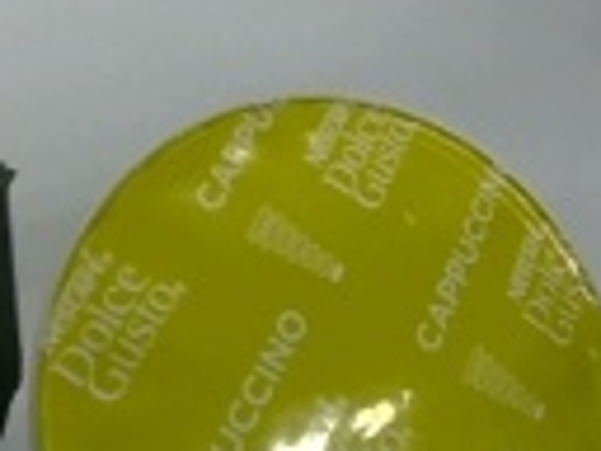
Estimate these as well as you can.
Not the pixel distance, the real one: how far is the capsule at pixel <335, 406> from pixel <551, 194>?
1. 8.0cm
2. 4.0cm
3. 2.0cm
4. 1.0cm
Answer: 1
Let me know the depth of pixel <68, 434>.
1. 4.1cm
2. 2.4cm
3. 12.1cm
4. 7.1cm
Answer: 4
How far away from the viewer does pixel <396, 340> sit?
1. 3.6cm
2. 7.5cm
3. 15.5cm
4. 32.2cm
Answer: 2
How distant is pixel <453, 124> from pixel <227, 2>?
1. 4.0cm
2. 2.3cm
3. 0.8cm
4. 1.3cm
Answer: 1
